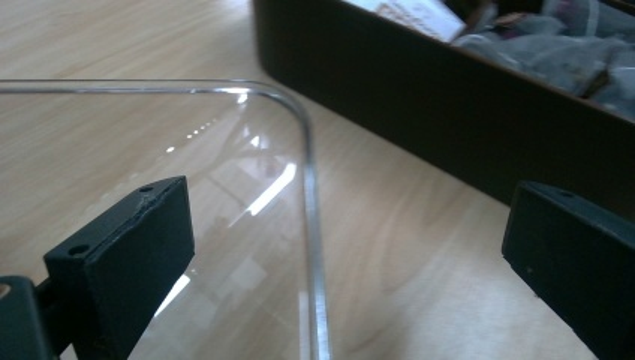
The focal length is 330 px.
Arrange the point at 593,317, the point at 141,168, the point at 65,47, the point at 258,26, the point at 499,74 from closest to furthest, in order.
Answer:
the point at 593,317
the point at 499,74
the point at 141,168
the point at 258,26
the point at 65,47

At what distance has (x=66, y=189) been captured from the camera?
0.152m

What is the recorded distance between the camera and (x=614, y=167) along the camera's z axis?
0.388 feet

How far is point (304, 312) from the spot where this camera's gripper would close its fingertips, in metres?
0.049

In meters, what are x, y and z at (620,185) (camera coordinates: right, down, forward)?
(0.114, 0.002, 0.121)

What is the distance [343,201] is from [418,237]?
0.125ft

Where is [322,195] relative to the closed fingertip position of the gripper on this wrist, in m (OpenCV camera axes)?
(-0.007, 0.000, 0.045)

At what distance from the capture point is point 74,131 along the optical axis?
0.172m

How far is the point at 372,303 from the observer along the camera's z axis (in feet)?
0.428

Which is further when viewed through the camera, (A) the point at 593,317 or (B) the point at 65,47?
(B) the point at 65,47

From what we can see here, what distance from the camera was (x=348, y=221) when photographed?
151 millimetres

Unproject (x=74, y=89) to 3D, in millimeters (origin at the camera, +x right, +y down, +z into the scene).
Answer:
(-144, -54, 191)

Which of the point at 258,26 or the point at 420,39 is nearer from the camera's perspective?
the point at 420,39

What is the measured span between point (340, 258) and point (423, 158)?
72 mm

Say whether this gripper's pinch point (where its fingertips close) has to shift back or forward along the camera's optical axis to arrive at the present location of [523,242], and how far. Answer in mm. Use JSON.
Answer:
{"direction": "back", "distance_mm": 34}

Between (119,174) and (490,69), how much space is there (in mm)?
171

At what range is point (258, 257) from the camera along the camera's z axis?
139mm

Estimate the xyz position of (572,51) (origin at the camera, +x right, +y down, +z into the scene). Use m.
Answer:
(0.119, -0.060, 0.150)

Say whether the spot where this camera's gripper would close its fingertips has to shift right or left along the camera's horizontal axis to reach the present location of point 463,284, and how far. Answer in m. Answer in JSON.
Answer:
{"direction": "right", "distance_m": 0.052}

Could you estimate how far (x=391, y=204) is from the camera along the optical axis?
0.517ft

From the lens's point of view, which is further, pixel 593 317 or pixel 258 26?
pixel 258 26

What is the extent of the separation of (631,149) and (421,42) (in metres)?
0.082

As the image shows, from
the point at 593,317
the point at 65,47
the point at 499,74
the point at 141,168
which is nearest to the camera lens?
the point at 593,317

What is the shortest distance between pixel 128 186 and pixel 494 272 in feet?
0.566

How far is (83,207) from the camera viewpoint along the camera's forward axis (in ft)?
0.482

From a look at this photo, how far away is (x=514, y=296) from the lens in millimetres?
136
